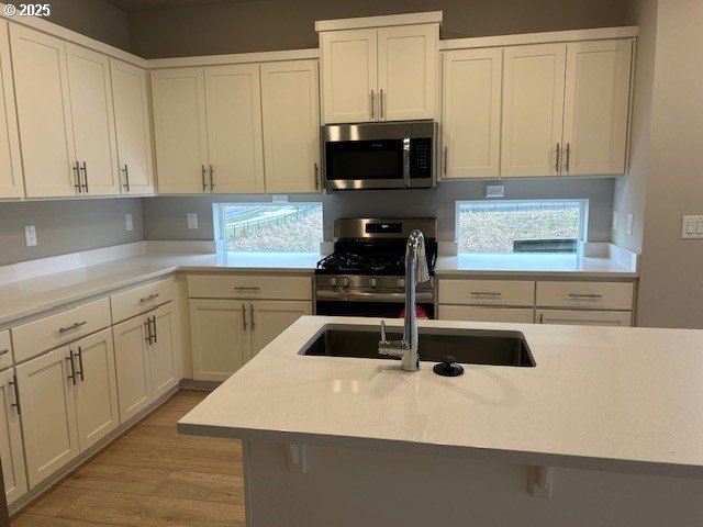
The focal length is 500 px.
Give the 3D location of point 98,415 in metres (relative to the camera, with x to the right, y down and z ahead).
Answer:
(-1.36, 0.82, 2.69)

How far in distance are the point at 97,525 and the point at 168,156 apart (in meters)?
2.42

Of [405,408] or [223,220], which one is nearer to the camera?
[405,408]

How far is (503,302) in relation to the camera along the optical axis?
3.08 m

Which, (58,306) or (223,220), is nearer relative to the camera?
(58,306)

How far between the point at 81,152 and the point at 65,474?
1.77m

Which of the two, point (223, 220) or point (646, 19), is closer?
point (646, 19)

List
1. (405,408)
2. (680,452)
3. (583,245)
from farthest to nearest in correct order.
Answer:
(583,245)
(405,408)
(680,452)

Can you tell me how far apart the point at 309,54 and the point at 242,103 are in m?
0.57

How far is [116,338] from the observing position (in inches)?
110

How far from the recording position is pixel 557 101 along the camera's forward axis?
3.13m

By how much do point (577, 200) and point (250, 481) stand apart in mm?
3039

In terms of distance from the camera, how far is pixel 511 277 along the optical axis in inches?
120

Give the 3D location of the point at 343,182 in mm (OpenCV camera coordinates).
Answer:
(-54, -534, 3318)

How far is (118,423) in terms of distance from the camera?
2.86 m

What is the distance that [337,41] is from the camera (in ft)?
10.6

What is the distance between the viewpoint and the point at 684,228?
2.83 meters

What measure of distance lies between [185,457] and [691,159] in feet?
10.6

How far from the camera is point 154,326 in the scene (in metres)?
3.16

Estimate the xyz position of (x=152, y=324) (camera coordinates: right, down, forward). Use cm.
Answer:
(-124, 38, 313)

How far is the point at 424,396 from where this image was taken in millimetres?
1257

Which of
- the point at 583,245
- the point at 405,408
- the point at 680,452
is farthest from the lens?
the point at 583,245

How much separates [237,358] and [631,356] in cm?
255
